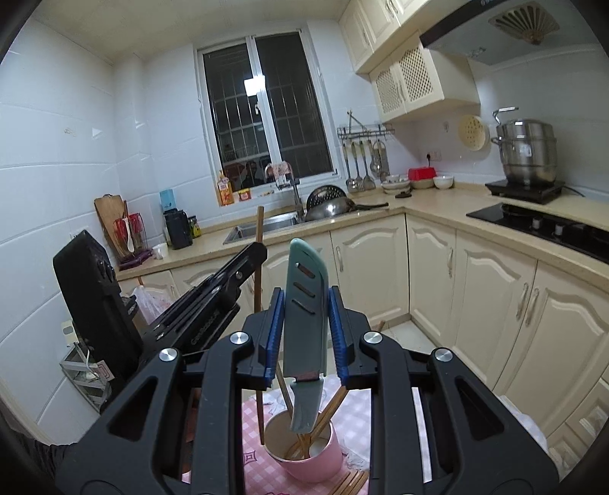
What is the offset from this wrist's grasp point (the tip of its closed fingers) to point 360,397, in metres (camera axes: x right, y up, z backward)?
(0.088, -0.233, -0.184)

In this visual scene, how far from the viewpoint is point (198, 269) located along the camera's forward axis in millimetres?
1102

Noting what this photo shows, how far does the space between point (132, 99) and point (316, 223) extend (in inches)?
60.83

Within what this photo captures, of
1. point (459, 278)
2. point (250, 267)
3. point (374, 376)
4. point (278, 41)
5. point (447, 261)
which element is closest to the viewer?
point (374, 376)

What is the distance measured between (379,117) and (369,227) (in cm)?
99.3

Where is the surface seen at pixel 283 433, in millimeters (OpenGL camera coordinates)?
(-28, -241, -208)

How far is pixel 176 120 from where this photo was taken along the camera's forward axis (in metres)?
1.368

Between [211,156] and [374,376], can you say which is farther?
[211,156]

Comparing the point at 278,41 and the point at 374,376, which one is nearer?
the point at 374,376

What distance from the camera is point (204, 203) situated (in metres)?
1.558

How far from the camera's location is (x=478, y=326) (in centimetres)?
72.1

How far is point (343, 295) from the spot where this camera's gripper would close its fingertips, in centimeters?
118.0

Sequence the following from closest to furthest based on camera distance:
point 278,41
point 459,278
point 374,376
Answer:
point 374,376, point 459,278, point 278,41

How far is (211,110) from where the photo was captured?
1.499m

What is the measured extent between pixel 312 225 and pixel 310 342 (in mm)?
1082

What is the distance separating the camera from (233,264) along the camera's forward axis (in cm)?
17.1

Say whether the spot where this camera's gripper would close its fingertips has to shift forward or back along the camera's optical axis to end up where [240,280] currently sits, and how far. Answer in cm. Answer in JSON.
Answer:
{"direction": "forward", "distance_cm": 2.7}

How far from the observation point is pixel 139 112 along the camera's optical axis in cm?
119.3

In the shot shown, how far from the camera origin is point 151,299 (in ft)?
3.295

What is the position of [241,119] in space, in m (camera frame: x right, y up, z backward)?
(-0.483, 0.856, -1.556)

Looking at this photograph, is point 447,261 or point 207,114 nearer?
point 447,261

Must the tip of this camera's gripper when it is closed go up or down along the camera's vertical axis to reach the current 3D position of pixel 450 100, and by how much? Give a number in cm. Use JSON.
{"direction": "up", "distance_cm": 73.6}

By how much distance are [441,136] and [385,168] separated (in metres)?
0.518

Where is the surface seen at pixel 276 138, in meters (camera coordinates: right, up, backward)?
(-0.224, 0.708, -1.626)

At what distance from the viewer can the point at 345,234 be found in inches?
46.10

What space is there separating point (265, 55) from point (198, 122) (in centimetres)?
76.4

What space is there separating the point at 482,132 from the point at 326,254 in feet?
3.777
